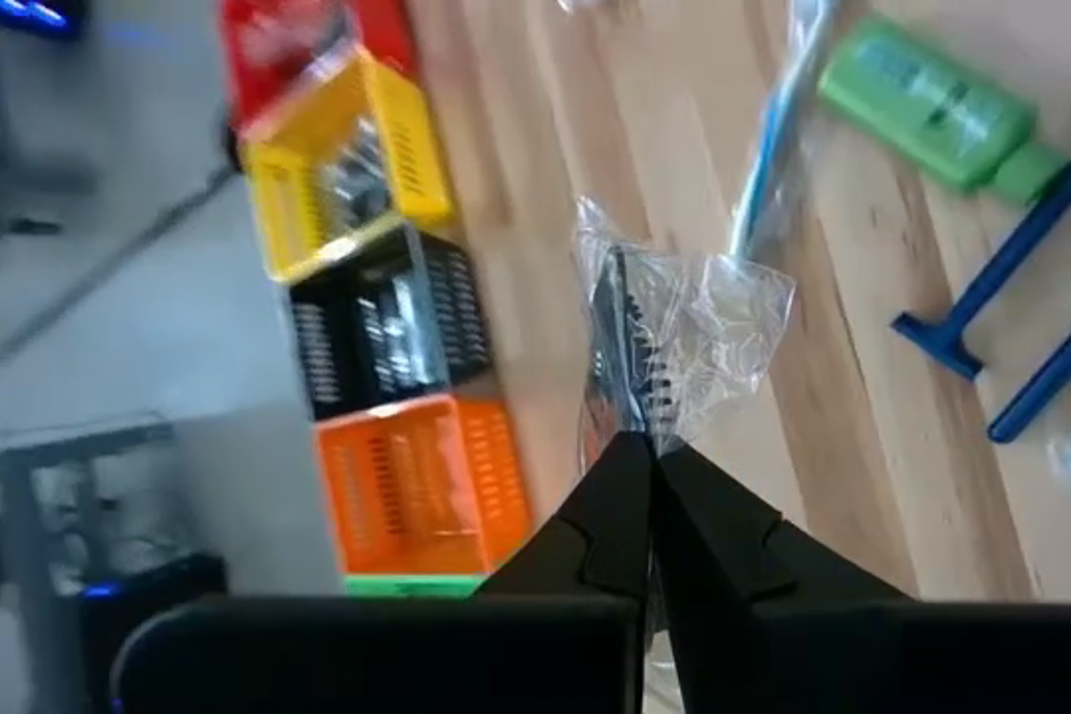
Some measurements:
What size is the green bottle along its longest edge? Answer in a sentence.
I'd say 10.0 cm.

